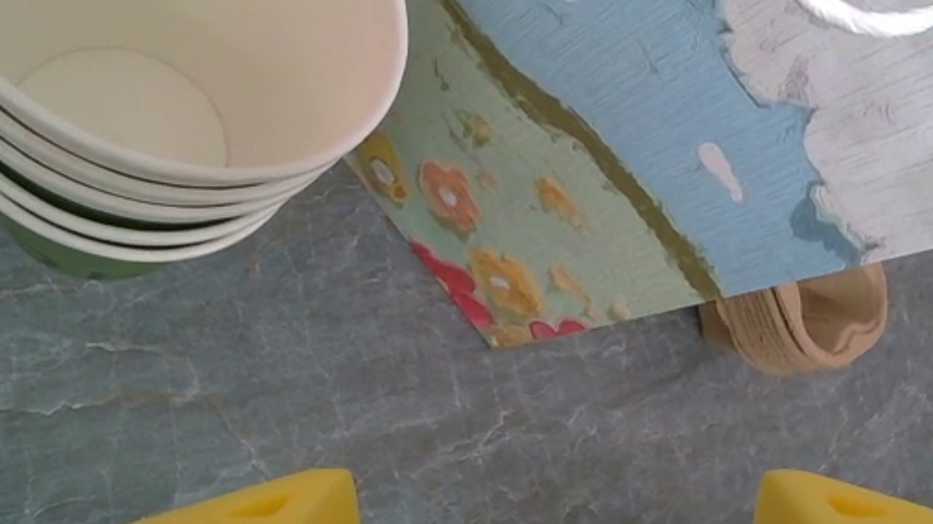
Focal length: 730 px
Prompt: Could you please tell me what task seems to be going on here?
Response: Handling or sorting disposable packaging

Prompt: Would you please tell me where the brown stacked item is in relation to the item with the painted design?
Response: The brown stacked item is partly underneath the edge of the item with the painted design.

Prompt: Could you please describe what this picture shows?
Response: A stack of paper cups, a colourful bag-like item with a painted flower and sky design, and a brown stacked item lie on a grey marbled surface, with two yellow gripper tips at the bottom edge.

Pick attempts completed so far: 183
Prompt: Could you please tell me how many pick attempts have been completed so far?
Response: 183 pick attempts

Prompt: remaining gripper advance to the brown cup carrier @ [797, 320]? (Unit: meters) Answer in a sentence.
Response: For the fingertips to be even with the brown cup carrier @ [797, 320], the arm must advance 0.251 meters.

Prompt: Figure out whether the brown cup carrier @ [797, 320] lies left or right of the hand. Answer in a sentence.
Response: Measured against the claw, the brown cup carrier @ [797, 320] lies right.

